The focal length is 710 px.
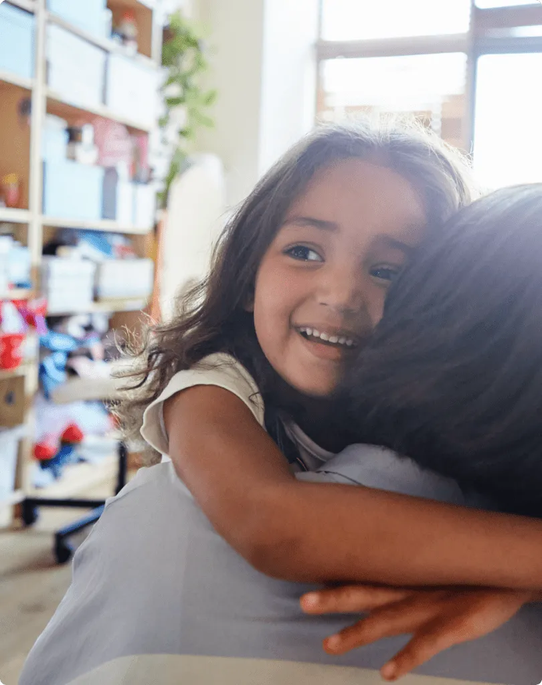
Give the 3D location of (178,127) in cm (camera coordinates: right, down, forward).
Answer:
(-52, -121, 400)

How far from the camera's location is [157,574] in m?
0.53

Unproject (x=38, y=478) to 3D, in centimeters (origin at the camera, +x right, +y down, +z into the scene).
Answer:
(-99, 58, 301)

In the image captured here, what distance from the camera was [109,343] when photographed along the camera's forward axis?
3.45 metres

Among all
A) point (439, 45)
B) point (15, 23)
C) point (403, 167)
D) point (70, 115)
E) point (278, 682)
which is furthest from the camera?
point (439, 45)

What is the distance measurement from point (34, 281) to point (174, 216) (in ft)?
4.07

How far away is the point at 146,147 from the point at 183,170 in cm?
37

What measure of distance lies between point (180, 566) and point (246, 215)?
0.73 m

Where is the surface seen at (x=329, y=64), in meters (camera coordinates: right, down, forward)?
(0.42, -1.97, 5.05)

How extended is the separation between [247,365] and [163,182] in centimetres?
314

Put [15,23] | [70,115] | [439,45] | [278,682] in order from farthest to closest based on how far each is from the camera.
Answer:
[439,45]
[70,115]
[15,23]
[278,682]

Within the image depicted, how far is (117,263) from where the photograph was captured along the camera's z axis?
10.8ft

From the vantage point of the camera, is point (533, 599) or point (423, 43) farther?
point (423, 43)

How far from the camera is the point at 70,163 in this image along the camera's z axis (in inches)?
119

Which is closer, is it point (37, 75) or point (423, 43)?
point (37, 75)

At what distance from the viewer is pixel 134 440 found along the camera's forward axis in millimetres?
1277

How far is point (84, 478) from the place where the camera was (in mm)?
3359

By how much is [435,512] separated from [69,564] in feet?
7.43

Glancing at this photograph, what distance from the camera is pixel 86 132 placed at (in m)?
3.19

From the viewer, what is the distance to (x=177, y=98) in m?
3.92

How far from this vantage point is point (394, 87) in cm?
491

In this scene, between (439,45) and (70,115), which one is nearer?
(70,115)

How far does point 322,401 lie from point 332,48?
179 inches
